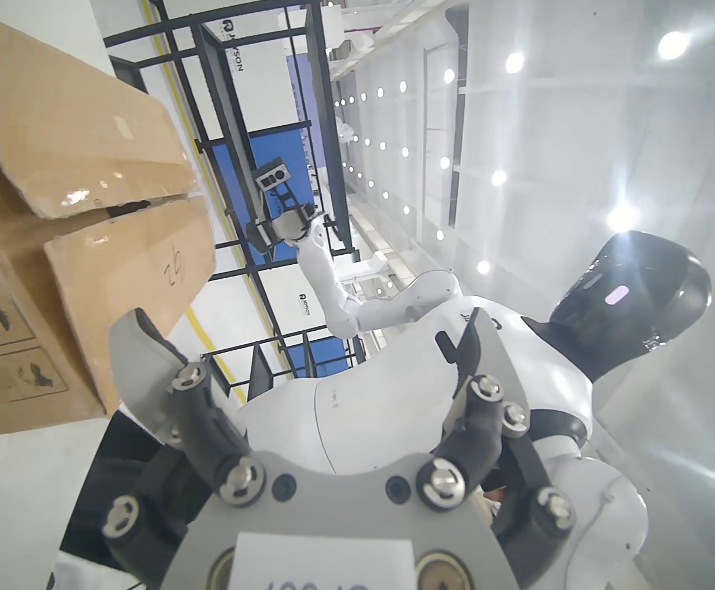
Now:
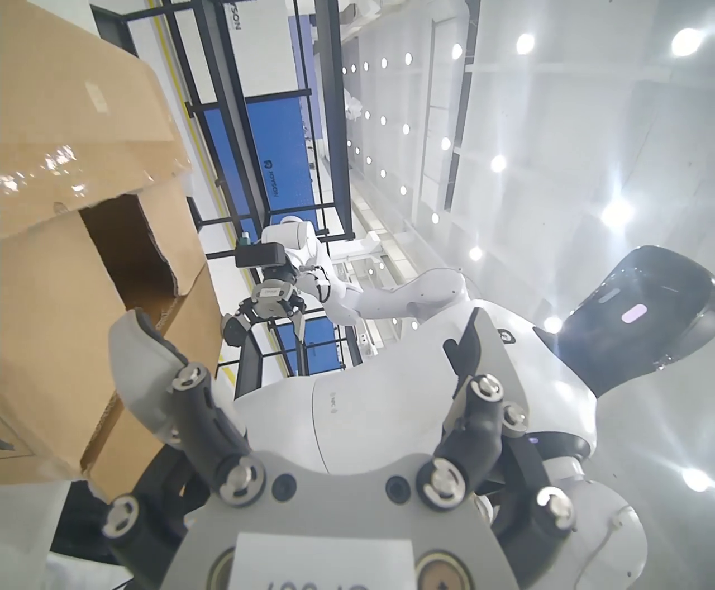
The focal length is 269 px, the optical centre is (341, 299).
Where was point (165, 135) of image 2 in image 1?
[176, 159]
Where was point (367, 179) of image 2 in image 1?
[370, 202]
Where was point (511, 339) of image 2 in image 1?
[498, 326]
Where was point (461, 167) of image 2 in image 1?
[462, 184]
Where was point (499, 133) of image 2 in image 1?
[496, 149]
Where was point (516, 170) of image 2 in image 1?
[517, 182]
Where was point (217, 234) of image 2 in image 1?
[226, 256]
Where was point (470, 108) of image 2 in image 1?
[465, 128]
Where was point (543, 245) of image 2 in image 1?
[551, 254]
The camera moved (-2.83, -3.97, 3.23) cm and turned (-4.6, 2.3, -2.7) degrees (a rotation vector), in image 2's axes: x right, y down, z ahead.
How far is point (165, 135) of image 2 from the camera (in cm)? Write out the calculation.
Same point in image 1: (176, 159)
Lens distortion: too large to triangulate
Estimated depth ≈ 27.0 cm
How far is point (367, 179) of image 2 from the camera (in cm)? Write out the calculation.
Same point in image 1: (370, 202)
Lens distortion: small
With the camera's turn undone = (370, 202) rotated by (4.6, -2.3, 2.7) degrees = (365, 179)
Shift in x = 365 − 367 = -2 px, too small to triangulate
Estimated depth ≈ 709.1 cm
